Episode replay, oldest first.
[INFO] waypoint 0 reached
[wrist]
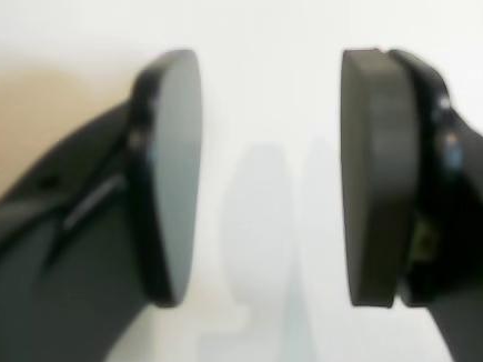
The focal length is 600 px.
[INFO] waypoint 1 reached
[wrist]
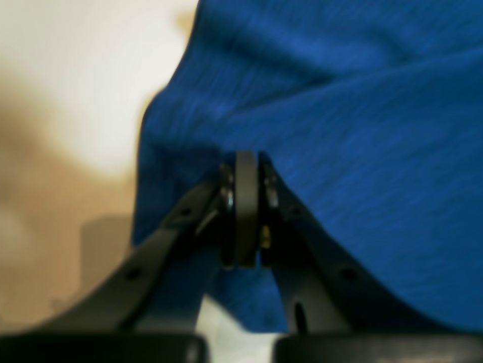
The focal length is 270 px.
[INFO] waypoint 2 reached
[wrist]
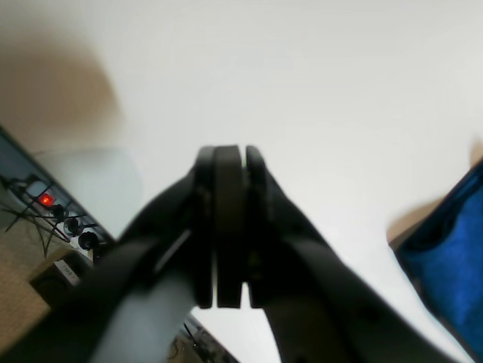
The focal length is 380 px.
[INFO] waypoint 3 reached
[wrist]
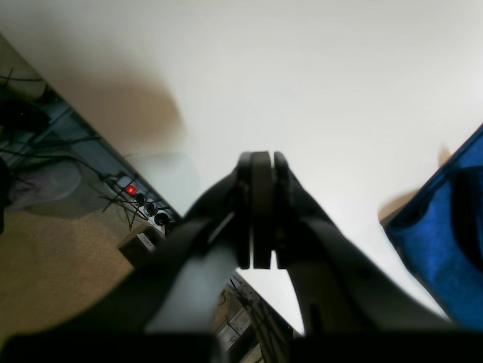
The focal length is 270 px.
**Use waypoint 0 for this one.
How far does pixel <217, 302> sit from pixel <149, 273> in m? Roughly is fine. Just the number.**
0.09

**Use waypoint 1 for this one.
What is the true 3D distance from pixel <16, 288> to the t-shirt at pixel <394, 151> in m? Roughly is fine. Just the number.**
0.20

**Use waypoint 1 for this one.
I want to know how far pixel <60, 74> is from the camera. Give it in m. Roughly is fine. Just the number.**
0.13

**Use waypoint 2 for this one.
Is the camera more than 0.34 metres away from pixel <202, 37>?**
no

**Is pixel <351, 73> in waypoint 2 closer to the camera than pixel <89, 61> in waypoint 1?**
no

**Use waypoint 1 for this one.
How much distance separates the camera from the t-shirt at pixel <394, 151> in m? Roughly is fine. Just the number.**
0.14

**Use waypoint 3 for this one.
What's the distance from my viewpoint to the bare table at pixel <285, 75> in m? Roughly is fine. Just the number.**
0.18

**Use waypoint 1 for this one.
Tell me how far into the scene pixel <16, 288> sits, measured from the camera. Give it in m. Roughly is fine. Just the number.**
0.14

